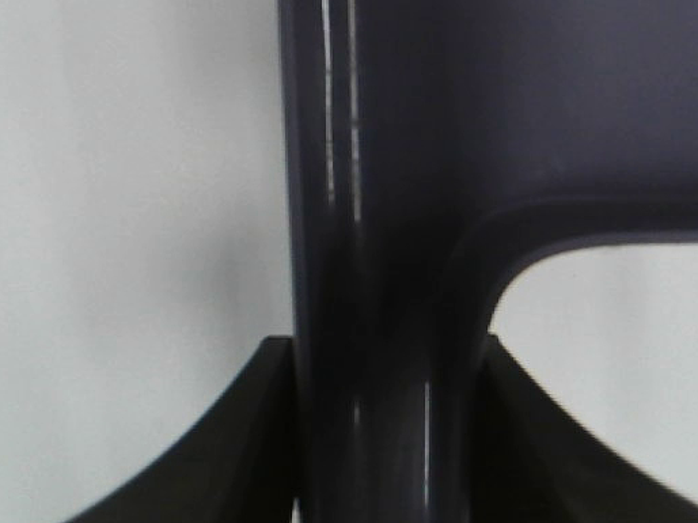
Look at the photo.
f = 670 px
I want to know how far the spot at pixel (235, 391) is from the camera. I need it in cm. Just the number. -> 10
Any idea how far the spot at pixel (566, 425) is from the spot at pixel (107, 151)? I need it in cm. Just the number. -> 16
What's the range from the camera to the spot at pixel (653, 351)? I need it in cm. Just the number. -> 23
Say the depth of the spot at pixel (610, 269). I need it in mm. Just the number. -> 222
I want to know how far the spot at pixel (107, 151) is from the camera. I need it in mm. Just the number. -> 198
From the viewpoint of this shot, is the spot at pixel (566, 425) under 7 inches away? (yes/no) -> yes
